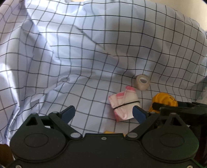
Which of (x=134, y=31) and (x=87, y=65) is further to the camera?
(x=87, y=65)

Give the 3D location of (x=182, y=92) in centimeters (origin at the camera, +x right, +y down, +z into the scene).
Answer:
(31.6, 3.2, 29.5)

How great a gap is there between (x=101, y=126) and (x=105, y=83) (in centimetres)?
13.2

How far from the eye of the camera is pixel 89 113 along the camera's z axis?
23.0cm

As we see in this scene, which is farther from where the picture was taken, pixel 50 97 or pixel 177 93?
pixel 177 93

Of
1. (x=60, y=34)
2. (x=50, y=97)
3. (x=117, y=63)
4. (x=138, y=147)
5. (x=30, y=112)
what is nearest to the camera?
(x=138, y=147)

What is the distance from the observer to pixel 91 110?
237mm

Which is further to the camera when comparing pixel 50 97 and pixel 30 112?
pixel 50 97

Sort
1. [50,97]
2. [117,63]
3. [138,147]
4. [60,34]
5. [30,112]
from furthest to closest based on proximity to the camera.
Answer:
[117,63] > [50,97] > [60,34] > [30,112] > [138,147]

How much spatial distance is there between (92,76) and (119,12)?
20.8 centimetres

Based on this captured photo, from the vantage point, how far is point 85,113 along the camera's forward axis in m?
0.228

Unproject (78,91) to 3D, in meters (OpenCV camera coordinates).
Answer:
(-0.072, 0.019, 0.263)

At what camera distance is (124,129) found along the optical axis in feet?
0.690

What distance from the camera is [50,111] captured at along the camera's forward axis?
0.207 metres

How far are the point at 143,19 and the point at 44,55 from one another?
0.985ft

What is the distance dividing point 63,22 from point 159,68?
331 mm

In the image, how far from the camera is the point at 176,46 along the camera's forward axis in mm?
222

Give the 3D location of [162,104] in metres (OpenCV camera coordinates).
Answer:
(0.131, 0.046, 0.188)

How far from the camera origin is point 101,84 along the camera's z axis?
29.2 centimetres

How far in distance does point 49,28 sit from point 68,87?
17.7cm

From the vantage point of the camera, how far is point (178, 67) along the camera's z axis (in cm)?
26.1

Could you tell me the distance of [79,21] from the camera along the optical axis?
8.67 inches

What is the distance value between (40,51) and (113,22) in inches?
8.93
